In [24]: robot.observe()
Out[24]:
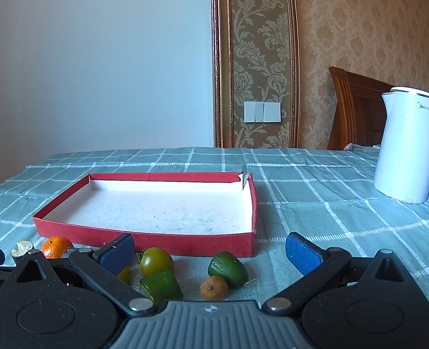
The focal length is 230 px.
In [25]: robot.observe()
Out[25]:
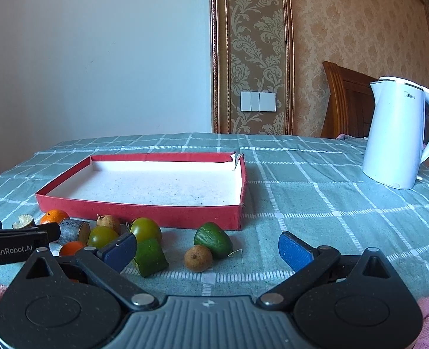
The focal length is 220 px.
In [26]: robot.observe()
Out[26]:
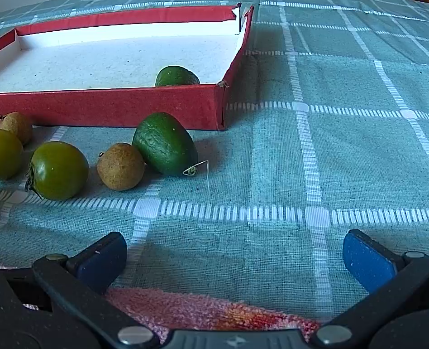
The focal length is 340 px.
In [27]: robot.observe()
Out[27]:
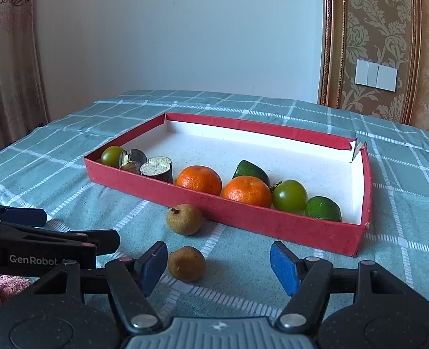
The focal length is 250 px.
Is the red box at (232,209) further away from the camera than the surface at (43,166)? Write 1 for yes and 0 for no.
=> 0
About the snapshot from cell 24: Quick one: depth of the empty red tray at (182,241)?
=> Roughly 0.251 m from the viewpoint.
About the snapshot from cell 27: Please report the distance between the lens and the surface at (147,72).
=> It's roughly 0.933 m from the lens.
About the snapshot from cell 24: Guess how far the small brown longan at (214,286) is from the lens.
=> The camera is 0.193 m from the small brown longan at (214,286).
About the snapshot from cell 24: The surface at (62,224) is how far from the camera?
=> 0.257 m from the camera.
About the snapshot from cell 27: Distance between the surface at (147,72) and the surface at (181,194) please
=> approx 0.856 m
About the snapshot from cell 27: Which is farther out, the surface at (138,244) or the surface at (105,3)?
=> It would be the surface at (105,3).
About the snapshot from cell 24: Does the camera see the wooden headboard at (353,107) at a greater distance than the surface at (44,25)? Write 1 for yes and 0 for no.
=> 1
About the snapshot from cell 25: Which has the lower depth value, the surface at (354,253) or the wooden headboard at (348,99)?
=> The surface at (354,253), I think.
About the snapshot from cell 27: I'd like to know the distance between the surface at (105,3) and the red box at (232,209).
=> Close to 1.053 m.
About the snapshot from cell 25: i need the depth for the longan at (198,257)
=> Around 0.189 m.
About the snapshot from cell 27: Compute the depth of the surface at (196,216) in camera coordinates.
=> Looks like 0.213 m.
